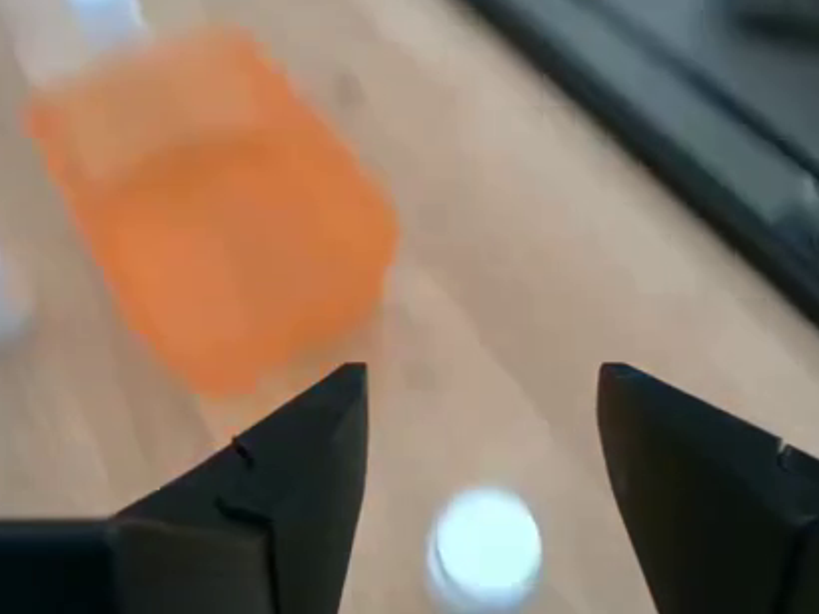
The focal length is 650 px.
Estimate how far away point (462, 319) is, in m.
0.35
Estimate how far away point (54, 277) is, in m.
0.35
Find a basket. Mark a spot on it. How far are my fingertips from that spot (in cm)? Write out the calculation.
Where the fingertips would meet: at (482, 385), depth ≈ 10.9 cm
Basket: at (214, 209), depth ≈ 38.1 cm
Forward = object depth - fingertip depth = 38.1 - 10.9 = 27.2 cm
Right of the fingertips ≈ -13.2 cm
Down from the fingertips ≈ -5.8 cm
Total distance = sqrt(forward^2 + right^2 + down^2) = sqrt(27.2^2 + (-13.2)^2 + (-5.8)^2) = 30.8 cm
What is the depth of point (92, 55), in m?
0.45
